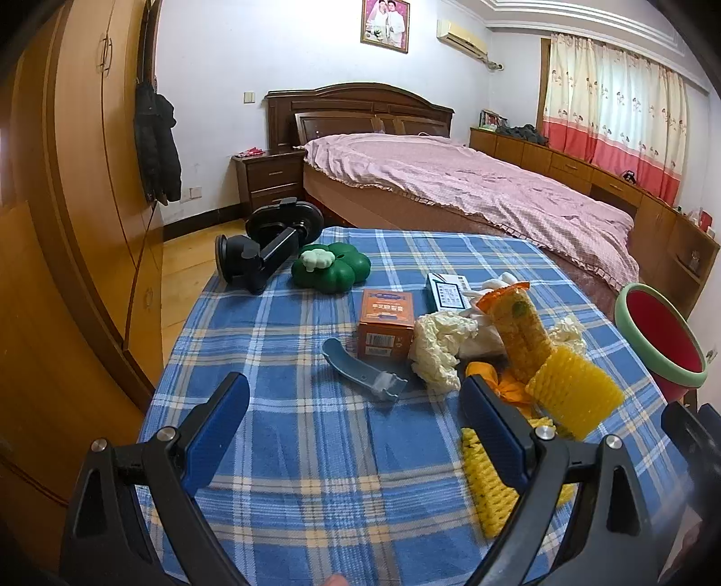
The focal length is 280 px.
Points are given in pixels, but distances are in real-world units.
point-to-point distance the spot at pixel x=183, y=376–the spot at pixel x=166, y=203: 163.4 cm
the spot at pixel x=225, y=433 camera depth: 8.2 cm
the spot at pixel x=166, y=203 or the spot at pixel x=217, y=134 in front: the spot at pixel x=166, y=203
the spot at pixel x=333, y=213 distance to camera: 160.7 cm
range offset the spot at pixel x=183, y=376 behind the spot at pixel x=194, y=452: 14.9 cm
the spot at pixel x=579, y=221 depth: 76.6 cm
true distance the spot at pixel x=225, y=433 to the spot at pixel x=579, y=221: 116.8 cm
